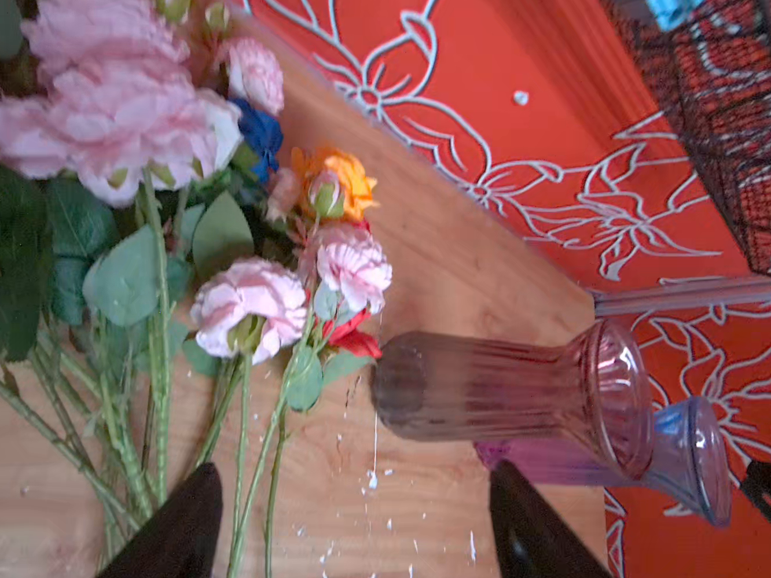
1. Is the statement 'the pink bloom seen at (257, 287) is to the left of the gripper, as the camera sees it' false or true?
True
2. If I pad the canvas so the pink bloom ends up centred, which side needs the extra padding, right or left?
Left
